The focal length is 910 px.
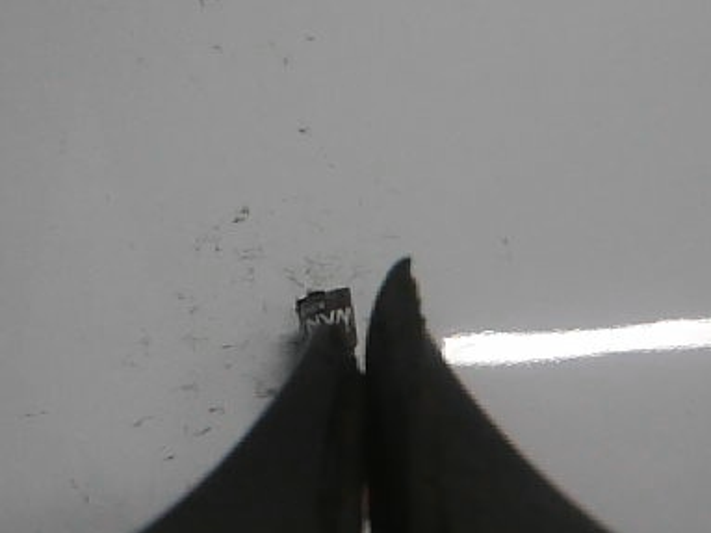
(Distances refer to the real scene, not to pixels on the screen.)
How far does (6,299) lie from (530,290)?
0.198 m

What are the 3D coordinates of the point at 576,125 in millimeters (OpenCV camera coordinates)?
(88, -56, 356)

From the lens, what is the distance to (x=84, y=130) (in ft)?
1.178

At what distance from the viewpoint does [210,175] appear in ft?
1.166

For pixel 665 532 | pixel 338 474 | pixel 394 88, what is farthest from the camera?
pixel 394 88

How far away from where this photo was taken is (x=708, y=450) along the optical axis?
13.25 inches

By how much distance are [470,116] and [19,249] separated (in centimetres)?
18.2

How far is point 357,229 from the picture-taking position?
35.2 cm

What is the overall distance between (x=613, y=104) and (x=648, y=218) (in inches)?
1.86

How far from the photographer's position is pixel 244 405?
13.47 inches

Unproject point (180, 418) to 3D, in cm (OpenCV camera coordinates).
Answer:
(-6.4, 5.5, 34.2)

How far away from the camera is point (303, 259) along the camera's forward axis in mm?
350

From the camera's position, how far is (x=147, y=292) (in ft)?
1.146

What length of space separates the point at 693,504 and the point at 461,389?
0.871 ft

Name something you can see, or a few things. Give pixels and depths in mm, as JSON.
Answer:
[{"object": "whiteboard", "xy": [56, 54], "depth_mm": 363}]

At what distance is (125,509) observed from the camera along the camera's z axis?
1.109 ft

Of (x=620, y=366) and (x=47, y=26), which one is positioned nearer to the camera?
(x=620, y=366)

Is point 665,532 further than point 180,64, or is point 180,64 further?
point 180,64
